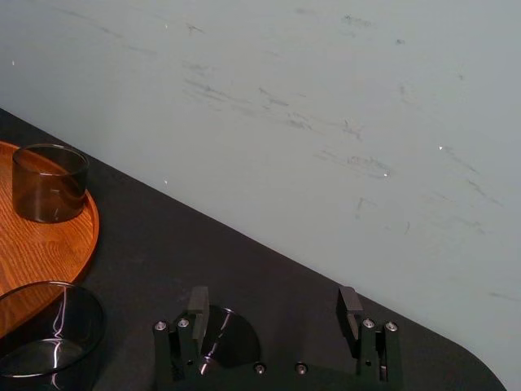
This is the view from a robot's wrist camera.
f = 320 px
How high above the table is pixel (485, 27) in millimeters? 321
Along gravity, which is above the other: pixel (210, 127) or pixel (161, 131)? pixel (210, 127)
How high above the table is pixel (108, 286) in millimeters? 0
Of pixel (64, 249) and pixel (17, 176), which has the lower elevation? pixel (64, 249)
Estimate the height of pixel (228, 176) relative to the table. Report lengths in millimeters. 64
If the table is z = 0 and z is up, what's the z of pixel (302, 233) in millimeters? 36
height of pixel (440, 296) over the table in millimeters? 42
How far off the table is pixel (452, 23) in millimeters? 315
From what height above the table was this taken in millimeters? 240
